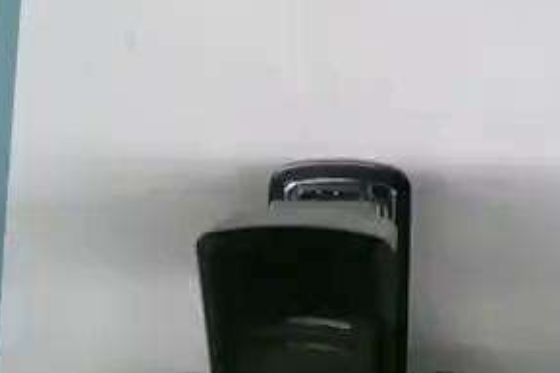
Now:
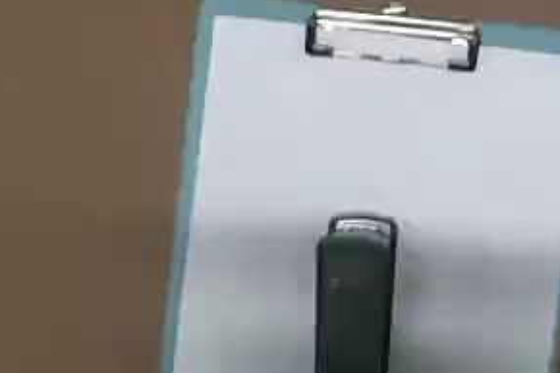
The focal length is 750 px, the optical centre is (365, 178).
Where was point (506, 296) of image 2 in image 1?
out of view
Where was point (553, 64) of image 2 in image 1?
out of view
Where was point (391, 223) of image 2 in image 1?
[396, 180]
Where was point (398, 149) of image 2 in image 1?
[412, 26]
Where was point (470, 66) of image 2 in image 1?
out of view
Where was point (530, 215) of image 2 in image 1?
out of view
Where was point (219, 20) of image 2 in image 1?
out of view
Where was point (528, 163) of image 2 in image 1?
out of view
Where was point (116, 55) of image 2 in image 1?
out of view
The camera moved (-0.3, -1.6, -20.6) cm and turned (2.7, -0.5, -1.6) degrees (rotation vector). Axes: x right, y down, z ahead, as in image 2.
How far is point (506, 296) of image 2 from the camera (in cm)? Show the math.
Match in image 1: out of view, so can't triangulate
Estimated depth ≈ 41.1 cm
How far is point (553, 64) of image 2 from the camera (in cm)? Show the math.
Match in image 1: out of view, so can't triangulate
Estimated depth ≈ 40.8 cm
